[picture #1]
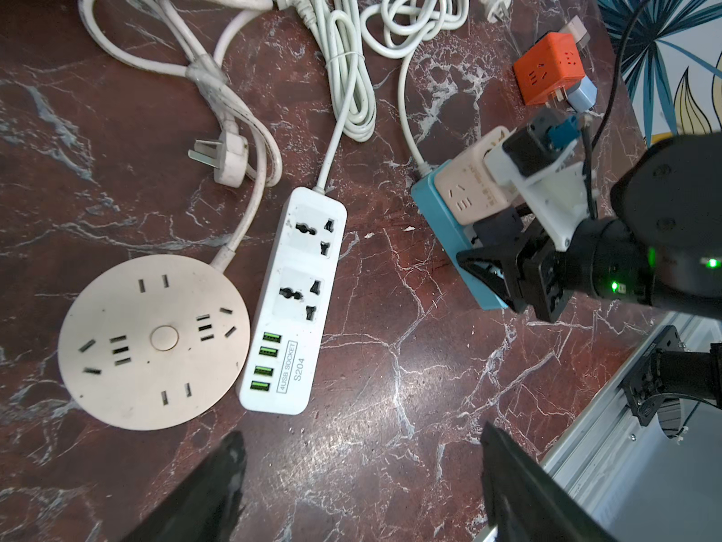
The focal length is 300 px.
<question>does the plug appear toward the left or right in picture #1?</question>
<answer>Left.</answer>
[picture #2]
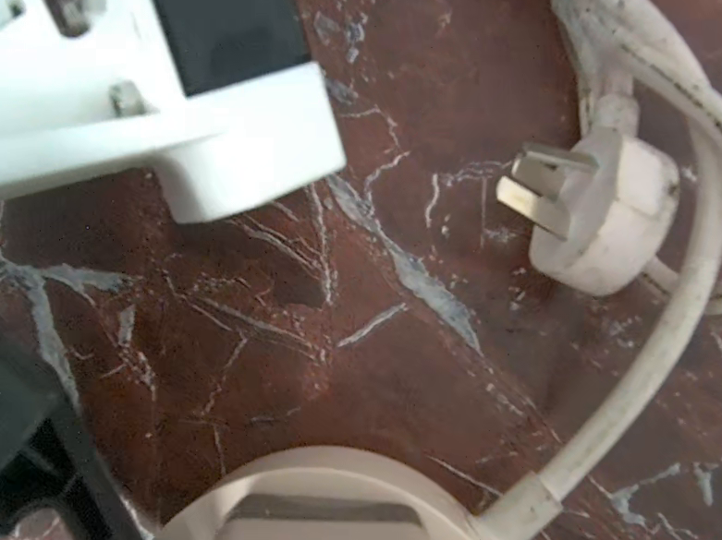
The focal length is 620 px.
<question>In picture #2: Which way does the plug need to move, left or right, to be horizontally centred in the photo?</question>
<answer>Left.</answer>
